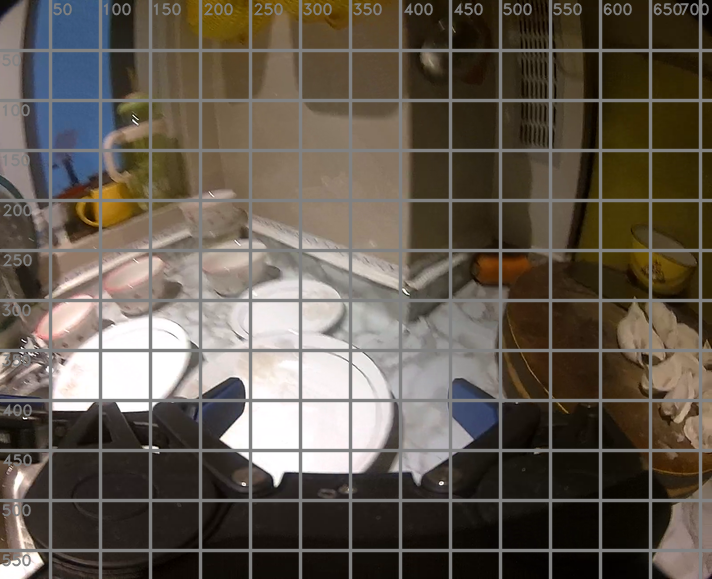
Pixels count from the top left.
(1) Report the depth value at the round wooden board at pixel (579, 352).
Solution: 27.0 centimetres.
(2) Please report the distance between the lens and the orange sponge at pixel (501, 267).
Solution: 48.4 centimetres.
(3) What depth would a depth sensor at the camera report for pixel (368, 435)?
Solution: 26.6 centimetres.
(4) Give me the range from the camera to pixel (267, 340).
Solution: 36.5 centimetres.
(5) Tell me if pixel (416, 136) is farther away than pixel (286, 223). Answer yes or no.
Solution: No.
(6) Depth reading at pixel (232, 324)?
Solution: 43.1 centimetres.
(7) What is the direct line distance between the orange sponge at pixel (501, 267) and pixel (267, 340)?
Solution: 36.8 centimetres.
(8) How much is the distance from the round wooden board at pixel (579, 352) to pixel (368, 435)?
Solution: 22.3 centimetres.
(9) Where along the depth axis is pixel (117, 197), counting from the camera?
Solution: 51.6 centimetres.
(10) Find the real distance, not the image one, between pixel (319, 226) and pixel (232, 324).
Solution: 19.7 centimetres.
